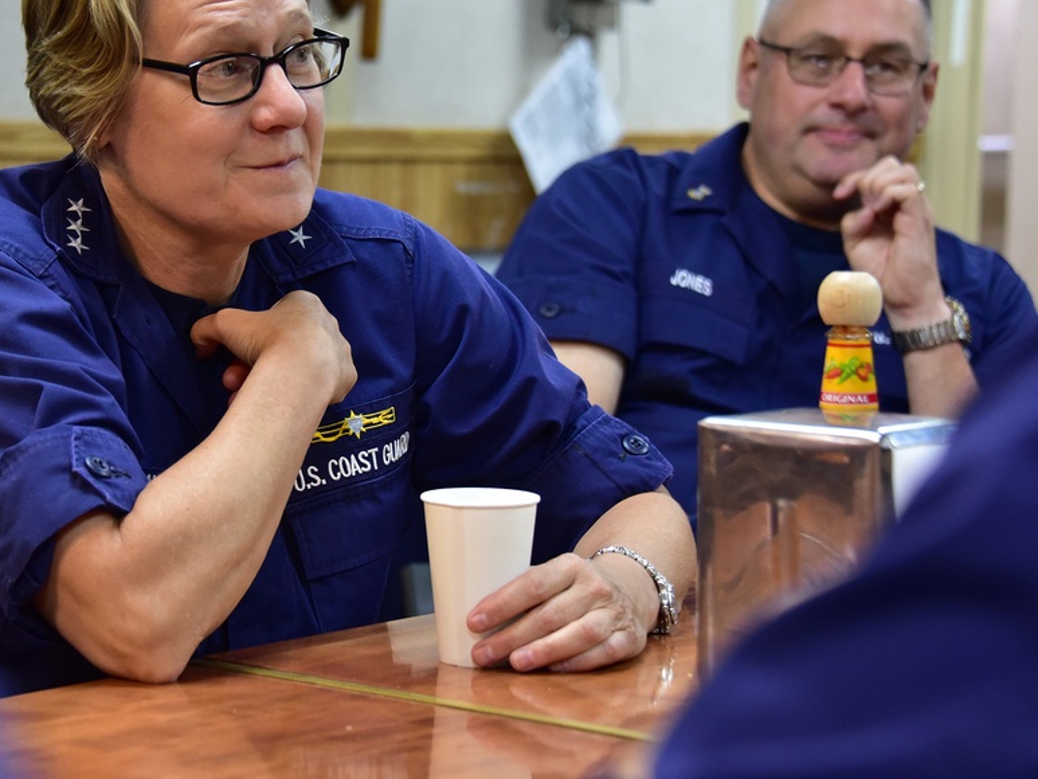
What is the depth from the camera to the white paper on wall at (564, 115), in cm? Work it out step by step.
Edges: (567, 42), (612, 148)
True size across the line of sight ≈ 27.1 cm
Size in the image = sqrt((612 - 567)^2 + (148 - 42)^2) = 115 px
Focal length ≈ 1530 px
Distance = focal length * true size / size in the image = 1530 * 27.1 / 115 = 360.5 cm
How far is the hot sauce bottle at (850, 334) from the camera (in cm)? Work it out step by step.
Edges: (850, 271), (850, 413)
True size across the line of sight ≈ 9.8 cm
Size in the image = 413 - 271 = 142 px
Distance = focal length * true size / size in the image = 1530 * 9.8 / 142 = 105.6 cm
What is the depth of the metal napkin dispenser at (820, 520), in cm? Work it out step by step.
Edges: (705, 417), (705, 675)
True size across the line of sight ≈ 15.1 cm
Size in the image = 675 - 417 = 258 px
Distance = focal length * true size / size in the image = 1530 * 15.1 / 258 = 89.5 cm
